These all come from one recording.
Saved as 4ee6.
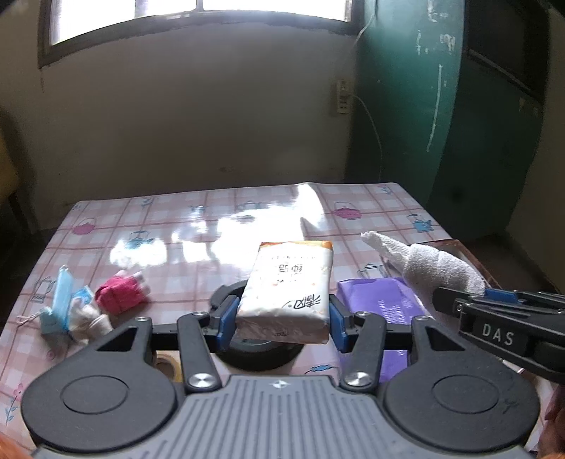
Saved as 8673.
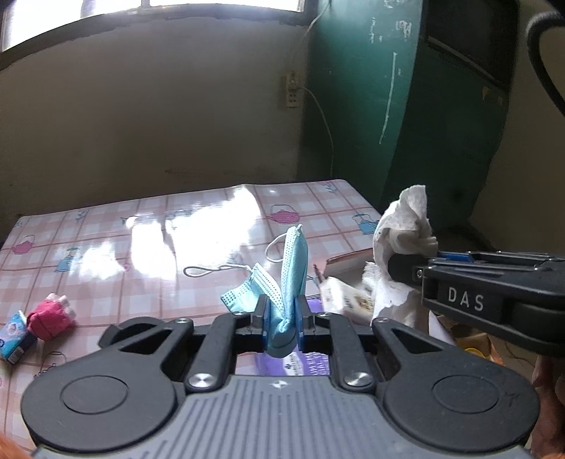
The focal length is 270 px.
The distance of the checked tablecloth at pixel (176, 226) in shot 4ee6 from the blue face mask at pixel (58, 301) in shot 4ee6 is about 10.9 in.
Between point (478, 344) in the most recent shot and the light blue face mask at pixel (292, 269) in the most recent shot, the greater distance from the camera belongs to point (478, 344) in the most recent shot.
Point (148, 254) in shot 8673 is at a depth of 16.0 in.
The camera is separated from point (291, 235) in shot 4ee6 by 19.3 in.
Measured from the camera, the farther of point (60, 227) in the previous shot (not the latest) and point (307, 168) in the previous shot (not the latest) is point (307, 168) in the previous shot (not the latest).
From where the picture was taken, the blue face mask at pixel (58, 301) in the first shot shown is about 10.3 in away.
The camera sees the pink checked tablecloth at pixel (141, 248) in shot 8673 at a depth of 16.4 in.
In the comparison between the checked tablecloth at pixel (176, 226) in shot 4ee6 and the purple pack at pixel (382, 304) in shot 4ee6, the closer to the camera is the purple pack.
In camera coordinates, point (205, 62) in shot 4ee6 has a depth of 34.8 in.
